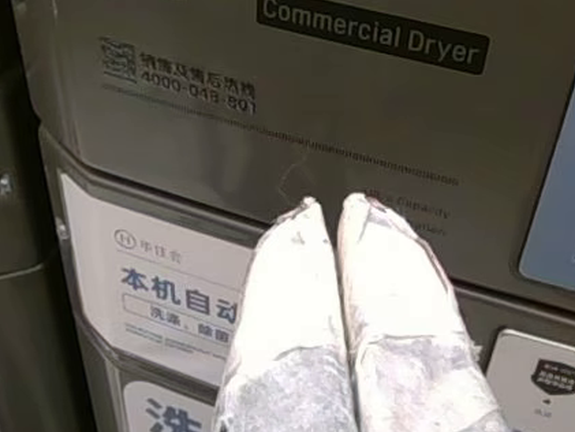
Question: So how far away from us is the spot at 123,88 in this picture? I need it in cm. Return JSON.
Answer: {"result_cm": 34.4}

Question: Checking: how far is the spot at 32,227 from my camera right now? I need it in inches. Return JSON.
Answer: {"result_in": 19.9}

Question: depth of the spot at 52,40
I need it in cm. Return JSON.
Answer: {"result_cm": 34.7}

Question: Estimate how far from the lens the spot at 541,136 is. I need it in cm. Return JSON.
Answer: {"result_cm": 28.7}

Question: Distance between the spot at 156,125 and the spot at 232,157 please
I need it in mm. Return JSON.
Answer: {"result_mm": 33}

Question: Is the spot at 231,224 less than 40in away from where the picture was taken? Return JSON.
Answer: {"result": true}

